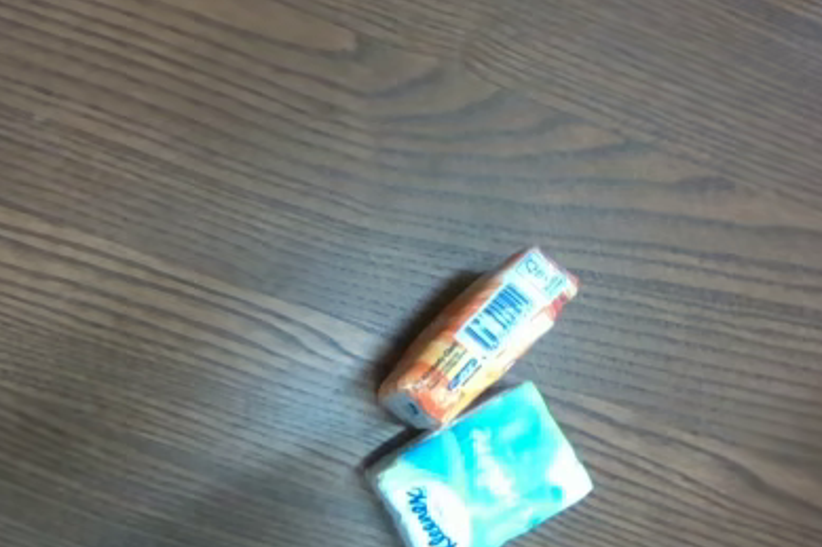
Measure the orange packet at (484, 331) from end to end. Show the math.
Actual size ≈ 8.0 cm
Opposite edges: (397, 415), (554, 264)
Size in the image = √((554 − 397)² + (415 − 264)²) = 218 px
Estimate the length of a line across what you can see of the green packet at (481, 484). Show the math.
Actual size ≈ 7.5 cm
Opposite edges: (399, 534), (562, 436)
Size in the image = √((562 − 399)² + (534 − 436)²) = 190 px
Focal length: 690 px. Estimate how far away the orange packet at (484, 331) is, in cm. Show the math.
Distance = focal length × actual size ÷ size in the image = 690 × 8.0 ÷ 218 = 25.3 cm
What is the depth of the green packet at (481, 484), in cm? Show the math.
Distance = focal length × actual size ÷ size in the image = 690 × 7.5 ÷ 190 = 27.2 cm
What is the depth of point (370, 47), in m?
0.301
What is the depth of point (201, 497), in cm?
27.9
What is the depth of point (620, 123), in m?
0.314
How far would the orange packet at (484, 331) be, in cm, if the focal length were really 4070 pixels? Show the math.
Distance = focal length × actual size ÷ size in the image = 4070 × 8.0 ÷ 218 = 149.4 cm
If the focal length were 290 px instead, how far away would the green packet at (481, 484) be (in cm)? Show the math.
Distance = focal length × actual size ÷ size in the image = 290 × 7.5 ÷ 190 = 11.4 cm
